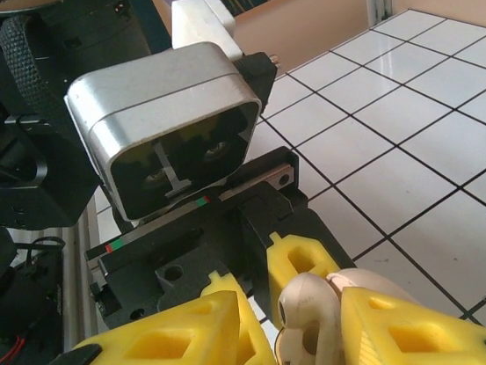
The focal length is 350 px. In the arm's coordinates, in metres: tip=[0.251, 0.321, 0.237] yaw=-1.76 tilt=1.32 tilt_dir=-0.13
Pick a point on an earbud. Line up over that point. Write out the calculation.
Earbud: at (309, 300)
Going straight down, the gripper lands at: (294, 319)
Error right in the image ≈ 0.005 m
Error up in the image ≈ 0.004 m
Image right, in the arm's axes = (cos(yaw), sin(yaw)) = (cos(-1.76), sin(-1.76)) = (-0.188, -0.982)
Image up, in the arm's axes = (-sin(yaw), cos(yaw)) = (0.982, -0.188)
Move = error right * image right + error up * image up = 0.005 * (-0.188, -0.982) + 0.004 * (0.982, -0.188) = (0.003, -0.006) m
Target = tip + move = (0.251, 0.321) + (0.003, -0.006) = (0.254, 0.315) m
Distance to move = sqrt(0.003^2 + (-0.006)^2) = 0.007 m
Lined up already (within 0.02 m)? 0.007 < 0.02, so yes
